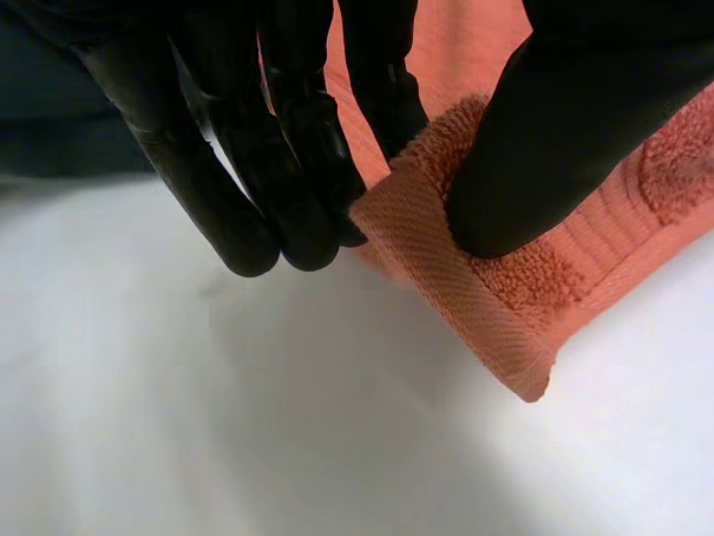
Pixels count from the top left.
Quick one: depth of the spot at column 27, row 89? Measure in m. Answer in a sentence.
In this image, the depth of the spot at column 27, row 89 is roughly 0.25 m.
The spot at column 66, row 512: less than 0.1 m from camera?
nope
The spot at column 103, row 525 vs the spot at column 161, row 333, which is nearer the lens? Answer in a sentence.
Of the two, the spot at column 103, row 525 and the spot at column 161, row 333, the one nearest the camera is the spot at column 103, row 525.
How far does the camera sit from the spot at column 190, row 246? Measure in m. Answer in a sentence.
In this image, the depth of the spot at column 190, row 246 is roughly 0.26 m.
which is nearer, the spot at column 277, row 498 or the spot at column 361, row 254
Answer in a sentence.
Looking at the spot at column 277, row 498 and the spot at column 361, row 254, what sits nearer the lens is the spot at column 277, row 498.
